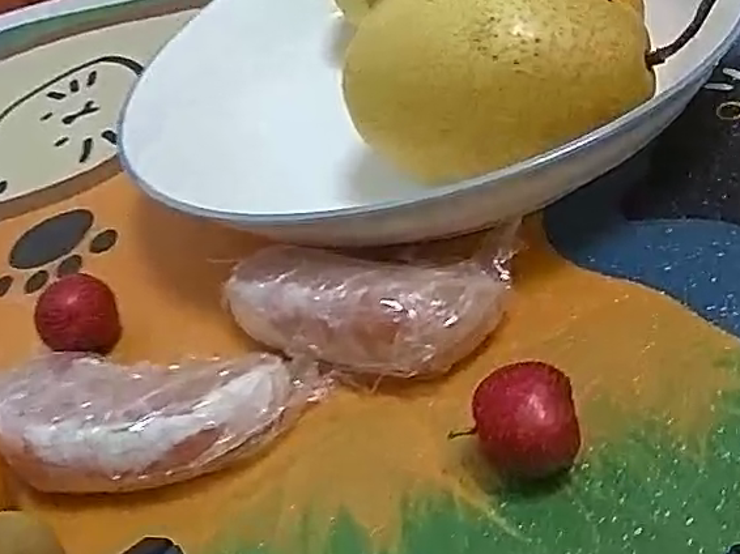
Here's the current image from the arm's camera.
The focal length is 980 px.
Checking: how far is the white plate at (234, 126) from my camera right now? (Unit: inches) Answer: 12.7 inches
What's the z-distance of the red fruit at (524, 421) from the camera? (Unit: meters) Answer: 0.194 meters
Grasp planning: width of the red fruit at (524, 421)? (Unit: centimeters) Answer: 2.1 centimeters
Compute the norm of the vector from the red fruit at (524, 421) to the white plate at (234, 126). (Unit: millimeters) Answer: 177 millimeters
